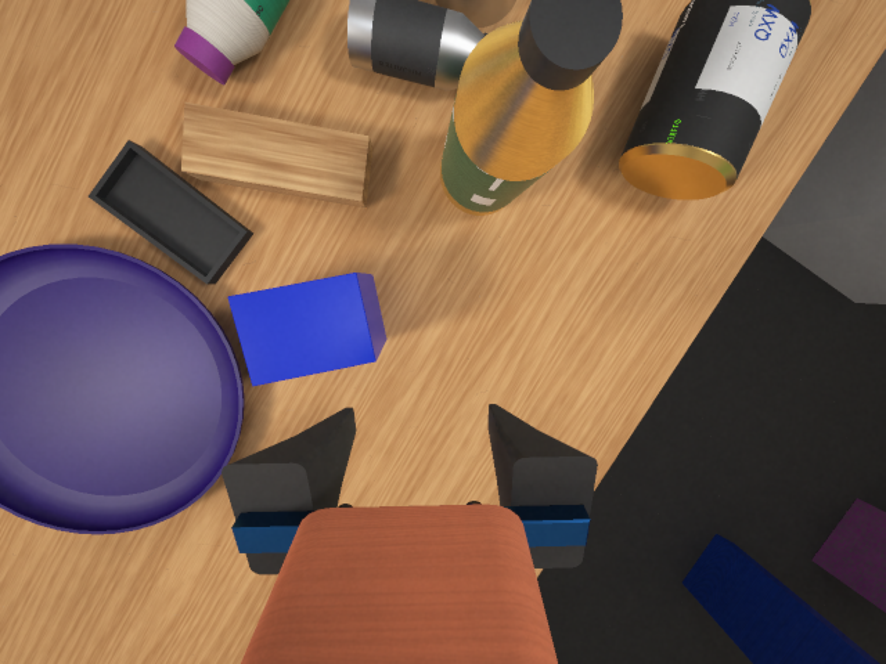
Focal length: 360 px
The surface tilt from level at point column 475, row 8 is 90°.
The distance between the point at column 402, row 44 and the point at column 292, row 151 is 10 cm.
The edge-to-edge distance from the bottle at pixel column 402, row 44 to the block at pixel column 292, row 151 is 4 cm.
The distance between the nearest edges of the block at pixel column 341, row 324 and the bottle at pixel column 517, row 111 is 8 cm.
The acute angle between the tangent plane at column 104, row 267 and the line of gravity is 69°.
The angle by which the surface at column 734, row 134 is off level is 10°.
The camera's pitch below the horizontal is 81°.
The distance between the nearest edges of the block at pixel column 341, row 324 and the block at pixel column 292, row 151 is 5 cm.
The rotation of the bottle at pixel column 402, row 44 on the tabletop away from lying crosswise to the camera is 11°.
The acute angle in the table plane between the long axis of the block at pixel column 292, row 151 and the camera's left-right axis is 9°.
